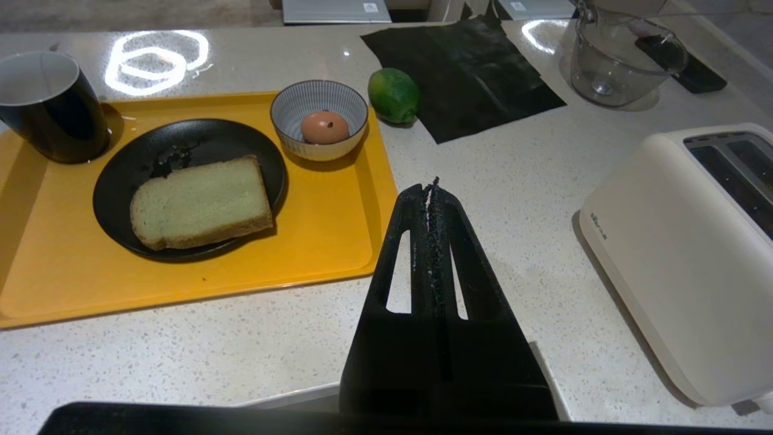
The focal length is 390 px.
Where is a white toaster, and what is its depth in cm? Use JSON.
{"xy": [683, 254], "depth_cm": 33.3}
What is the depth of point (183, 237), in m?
0.381
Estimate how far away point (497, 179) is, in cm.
51.3
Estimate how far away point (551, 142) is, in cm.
56.9
